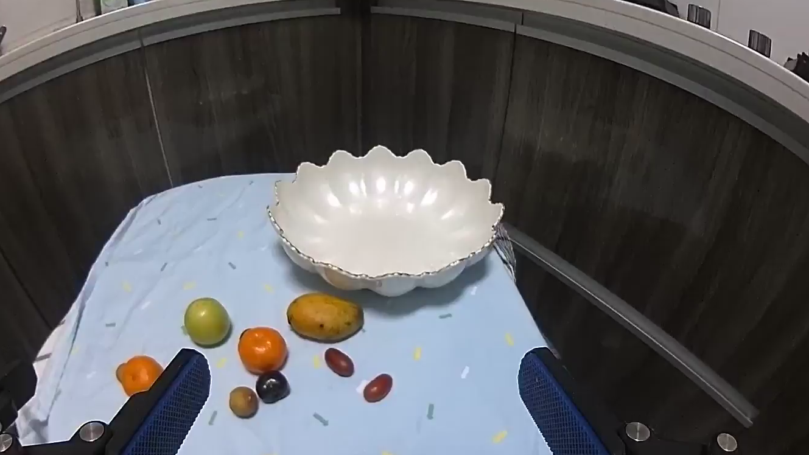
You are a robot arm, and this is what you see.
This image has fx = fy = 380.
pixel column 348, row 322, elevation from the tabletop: 0.7 in
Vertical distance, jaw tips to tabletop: 7.5 in
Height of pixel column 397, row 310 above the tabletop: 0.0 in
